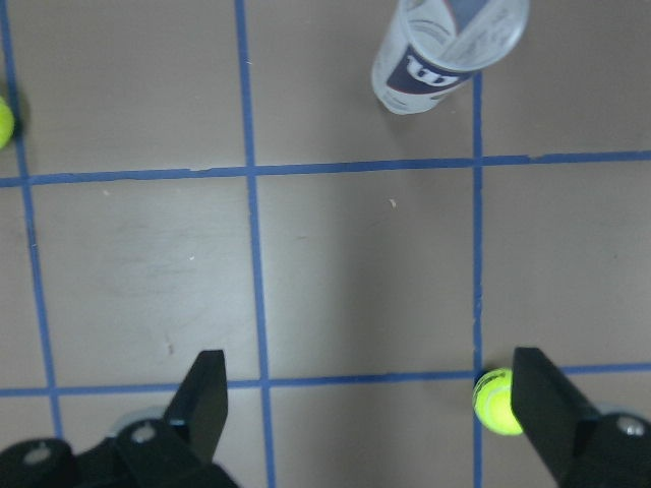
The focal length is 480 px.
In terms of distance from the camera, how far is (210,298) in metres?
0.517

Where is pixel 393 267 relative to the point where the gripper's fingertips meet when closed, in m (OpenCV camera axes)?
(0.053, -0.011, 0.356)

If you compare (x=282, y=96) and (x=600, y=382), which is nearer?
(x=282, y=96)

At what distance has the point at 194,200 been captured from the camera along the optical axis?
0.502m

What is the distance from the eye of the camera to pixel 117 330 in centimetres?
52.1

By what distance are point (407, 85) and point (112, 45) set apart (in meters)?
0.308

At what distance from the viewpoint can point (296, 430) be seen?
1.770 ft

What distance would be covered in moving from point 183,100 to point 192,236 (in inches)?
5.55

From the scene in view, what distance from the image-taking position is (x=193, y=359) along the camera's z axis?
0.526 m

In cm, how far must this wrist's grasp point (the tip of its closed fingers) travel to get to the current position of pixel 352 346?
37.5

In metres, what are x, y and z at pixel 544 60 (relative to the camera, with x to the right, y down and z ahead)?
(0.217, -0.187, 0.488)

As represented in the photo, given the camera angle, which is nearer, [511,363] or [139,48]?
[139,48]

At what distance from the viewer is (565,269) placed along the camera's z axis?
51.9cm

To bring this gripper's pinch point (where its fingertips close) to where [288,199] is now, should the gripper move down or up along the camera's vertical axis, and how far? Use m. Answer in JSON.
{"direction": "up", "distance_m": 0.084}

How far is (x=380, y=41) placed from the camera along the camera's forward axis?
1.585 ft

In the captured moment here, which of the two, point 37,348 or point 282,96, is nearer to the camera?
point 282,96

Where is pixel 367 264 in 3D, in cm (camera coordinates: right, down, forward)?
(3.7, 2.4, 51.4)

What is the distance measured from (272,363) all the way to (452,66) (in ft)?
1.181

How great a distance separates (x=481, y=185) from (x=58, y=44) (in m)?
0.457

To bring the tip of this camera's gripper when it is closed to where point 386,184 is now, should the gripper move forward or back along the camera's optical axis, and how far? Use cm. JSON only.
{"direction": "forward", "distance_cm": 34.4}

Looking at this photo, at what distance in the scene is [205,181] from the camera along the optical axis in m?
0.500

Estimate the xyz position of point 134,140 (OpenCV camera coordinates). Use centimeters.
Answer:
(-20.6, -10.5, 49.3)

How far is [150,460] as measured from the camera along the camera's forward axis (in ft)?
0.295

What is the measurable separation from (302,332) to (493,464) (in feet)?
0.888

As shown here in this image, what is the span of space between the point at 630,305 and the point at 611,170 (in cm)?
15.2
